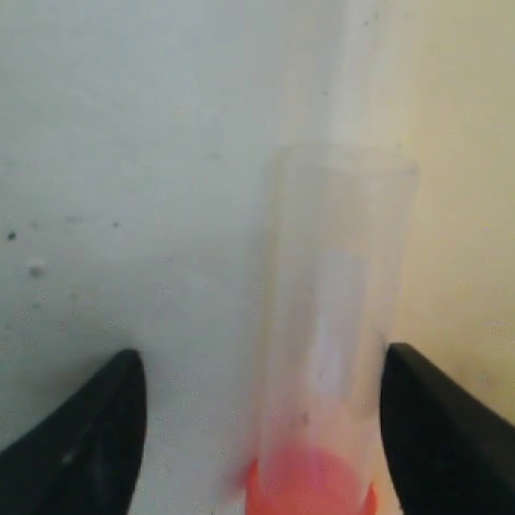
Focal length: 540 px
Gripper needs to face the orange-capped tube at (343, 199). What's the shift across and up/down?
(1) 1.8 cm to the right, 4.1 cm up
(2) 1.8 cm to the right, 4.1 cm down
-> (1) 1.8 cm to the right, 4.1 cm up
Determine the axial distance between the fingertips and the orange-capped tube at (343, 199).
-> 0.6 cm
